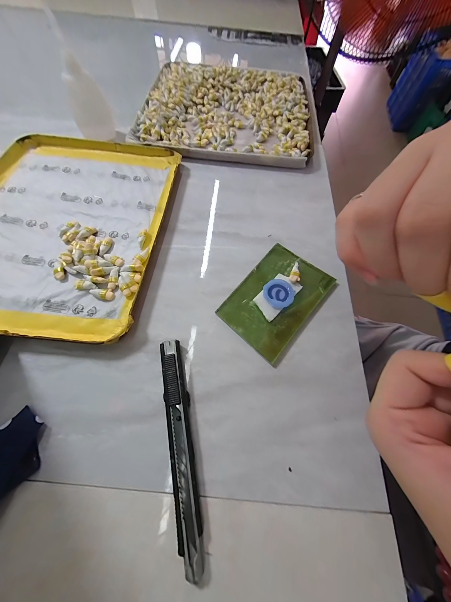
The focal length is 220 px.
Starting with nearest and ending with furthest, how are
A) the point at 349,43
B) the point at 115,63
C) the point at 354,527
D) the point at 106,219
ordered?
the point at 354,527
the point at 106,219
the point at 115,63
the point at 349,43

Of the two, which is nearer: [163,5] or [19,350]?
[19,350]

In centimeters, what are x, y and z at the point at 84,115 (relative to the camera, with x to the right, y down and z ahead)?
(-17.0, -22.4, 26.4)

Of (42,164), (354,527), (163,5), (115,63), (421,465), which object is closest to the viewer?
(421,465)

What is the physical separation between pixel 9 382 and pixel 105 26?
2.074 ft

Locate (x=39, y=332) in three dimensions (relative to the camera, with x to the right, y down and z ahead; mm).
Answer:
(-150, 25, 175)

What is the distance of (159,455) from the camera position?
0.147m

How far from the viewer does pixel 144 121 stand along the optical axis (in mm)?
288

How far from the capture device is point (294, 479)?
0.146 m

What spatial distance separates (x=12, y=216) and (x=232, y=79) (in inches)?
14.96

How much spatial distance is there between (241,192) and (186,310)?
0.166 m

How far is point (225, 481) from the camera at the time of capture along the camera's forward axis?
0.143m

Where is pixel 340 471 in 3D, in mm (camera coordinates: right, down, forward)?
(78, 116, 149)

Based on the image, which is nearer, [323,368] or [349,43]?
[323,368]

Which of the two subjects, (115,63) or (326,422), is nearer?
(326,422)

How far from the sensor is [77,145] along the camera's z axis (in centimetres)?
27.2

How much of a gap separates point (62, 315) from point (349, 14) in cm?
75.8

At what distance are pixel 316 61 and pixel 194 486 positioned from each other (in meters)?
2.045

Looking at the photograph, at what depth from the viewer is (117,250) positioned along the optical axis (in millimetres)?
218

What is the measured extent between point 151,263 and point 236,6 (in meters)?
0.837

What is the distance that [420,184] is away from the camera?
0.264ft

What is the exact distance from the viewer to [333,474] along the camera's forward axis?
148 millimetres

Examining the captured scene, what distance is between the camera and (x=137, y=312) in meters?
0.191
